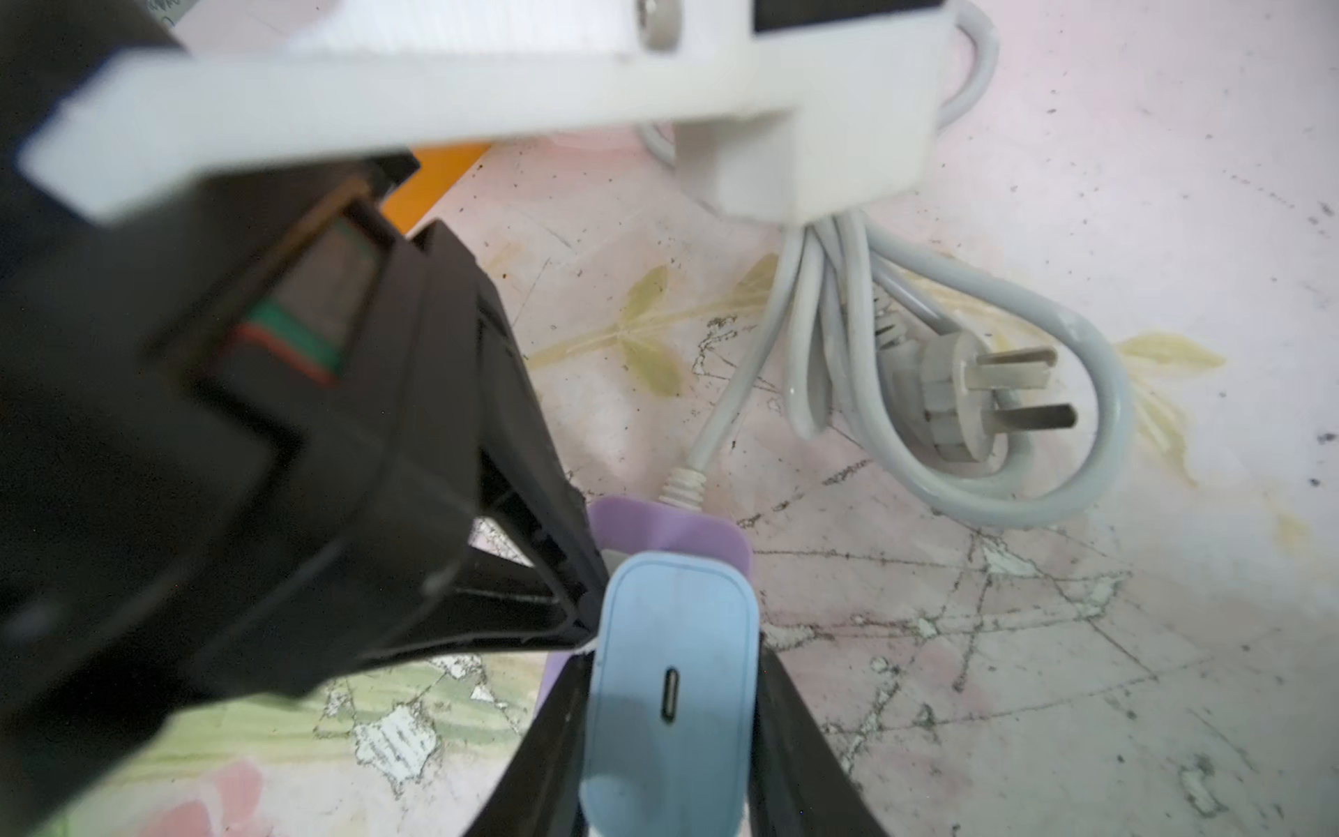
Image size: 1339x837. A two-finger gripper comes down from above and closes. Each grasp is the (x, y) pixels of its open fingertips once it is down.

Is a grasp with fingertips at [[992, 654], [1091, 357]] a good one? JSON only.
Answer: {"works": false, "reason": "slips"}

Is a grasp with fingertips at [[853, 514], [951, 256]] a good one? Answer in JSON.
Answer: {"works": true}

